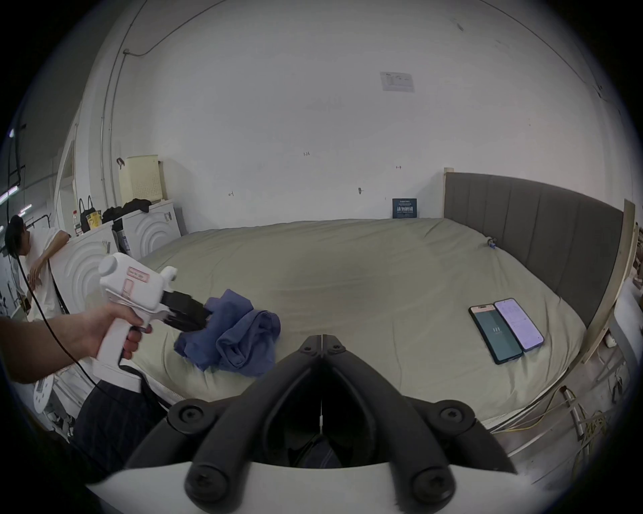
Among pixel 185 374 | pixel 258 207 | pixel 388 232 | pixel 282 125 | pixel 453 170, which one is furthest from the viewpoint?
pixel 258 207

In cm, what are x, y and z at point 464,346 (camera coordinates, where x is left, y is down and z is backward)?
(-27.2, 16.9, -26.8)

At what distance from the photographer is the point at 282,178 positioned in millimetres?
1250

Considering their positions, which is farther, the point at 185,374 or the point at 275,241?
the point at 275,241

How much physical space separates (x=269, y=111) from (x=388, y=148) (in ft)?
2.83

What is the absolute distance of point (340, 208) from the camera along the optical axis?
1.28 meters

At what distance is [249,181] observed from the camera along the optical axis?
1285 mm

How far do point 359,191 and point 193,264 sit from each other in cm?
107.2

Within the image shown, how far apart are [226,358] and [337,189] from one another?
1186mm

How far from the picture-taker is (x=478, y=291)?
1.263ft

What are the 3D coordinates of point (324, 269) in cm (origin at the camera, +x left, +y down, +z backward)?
(-0.9, 3.7, -59.6)

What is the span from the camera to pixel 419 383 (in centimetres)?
23.0

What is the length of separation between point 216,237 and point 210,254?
0.33m

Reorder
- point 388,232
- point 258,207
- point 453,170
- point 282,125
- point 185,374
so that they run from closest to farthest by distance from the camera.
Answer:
1. point 185,374
2. point 388,232
3. point 453,170
4. point 282,125
5. point 258,207

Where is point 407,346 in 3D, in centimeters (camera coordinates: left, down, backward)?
(-15.8, 16.3, -30.3)

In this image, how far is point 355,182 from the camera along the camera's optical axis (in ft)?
3.92

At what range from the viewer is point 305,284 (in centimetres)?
52.6

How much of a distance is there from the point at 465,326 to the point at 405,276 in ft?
0.74

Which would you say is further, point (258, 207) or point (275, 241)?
point (258, 207)

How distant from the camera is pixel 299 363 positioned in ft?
0.26

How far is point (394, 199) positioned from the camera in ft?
3.93

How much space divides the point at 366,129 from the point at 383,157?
21.6 cm

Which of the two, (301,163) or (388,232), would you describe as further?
(301,163)
